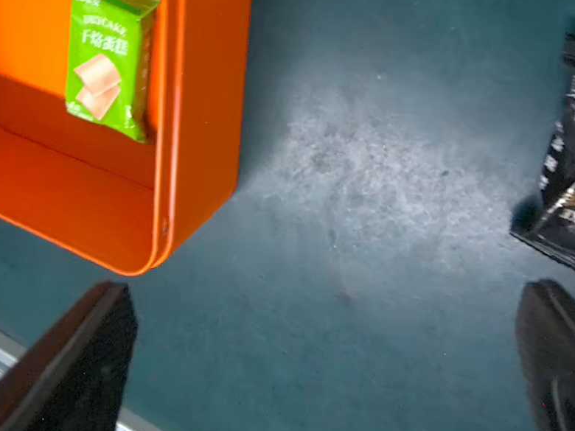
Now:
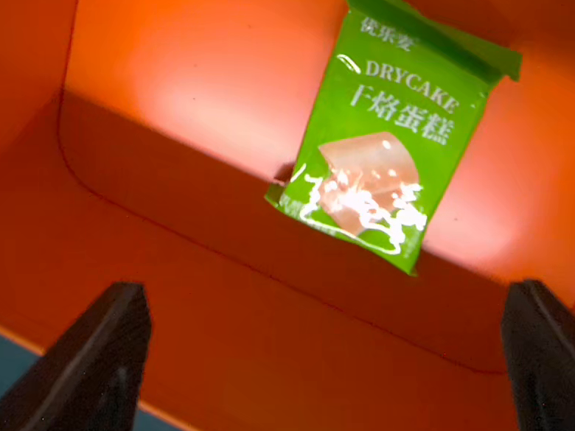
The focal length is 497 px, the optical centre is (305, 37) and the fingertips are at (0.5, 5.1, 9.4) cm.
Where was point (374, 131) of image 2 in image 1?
[95, 55]
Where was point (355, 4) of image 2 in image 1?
out of view
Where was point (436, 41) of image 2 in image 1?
out of view
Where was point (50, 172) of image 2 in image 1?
out of view
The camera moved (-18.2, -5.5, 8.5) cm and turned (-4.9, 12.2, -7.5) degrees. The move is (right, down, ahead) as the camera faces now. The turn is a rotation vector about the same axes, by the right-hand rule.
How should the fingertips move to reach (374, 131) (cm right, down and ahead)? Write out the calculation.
Match in image 1: (95, 55)
Lens distortion: small
Corrected for the turn = (95, 55) rotated by (4.9, -12.2, 7.5) degrees = (-43, -27)
Disparity in x = -43 - 374 = -417 px
Pixels from centre = -43 - 305 = -348 px
Depth = (focal length × move right - pixels from centre × move ahead) / disparity = (497 × (-18.2) - (-348) × 8.5) / (-417) = (-9045.4 - (-2958)) / (-417) = -6087.4 / (-417) = 14.6 cm
Right of the camera ≈ 2.0 cm
Down from the camera ≈ 2.6 cm
From the fingertips = (right, down, depth) - fingertips = (2.0, 2.6, 14.6) - (0.5, 5.1, 9.4) = (1.5, -2.5, 5.2) cm
Between the fingers? no
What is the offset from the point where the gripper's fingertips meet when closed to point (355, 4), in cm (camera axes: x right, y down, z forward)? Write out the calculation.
Match in image 1: out of view, so can't triangulate
Depth by eye ≈ 14.1 cm
Right of the camera = (x - centre x) × depth / focal length = (355 - 305) × 14.1 / 497 = 1.4 cm
Down from the camera = (y - centre y) × depth / focal length = (4 - 37) × 14.1 / 497 = -0.9 cm
From the fingertips = (right, down, depth) - fingertips = (1.4, -0.9, 14.1) - (0.5, 5.1, 9.4) = (0.9, -6.0, 4.7) cm
Between the fingers? no
